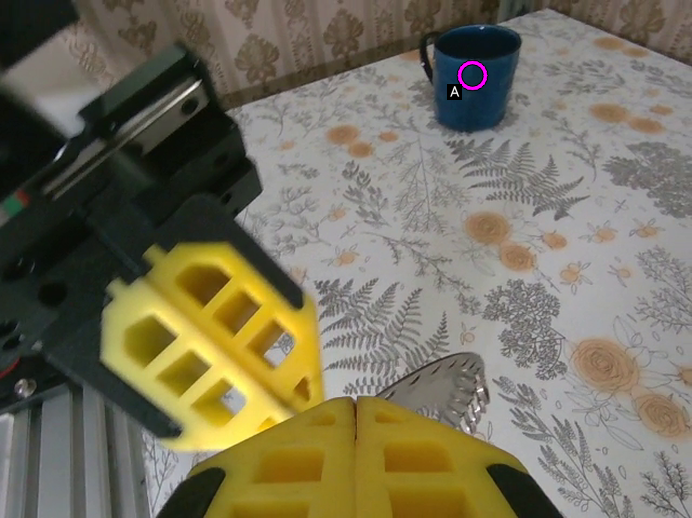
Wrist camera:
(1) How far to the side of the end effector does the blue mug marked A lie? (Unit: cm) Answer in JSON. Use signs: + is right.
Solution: {"right_cm": 12.7}
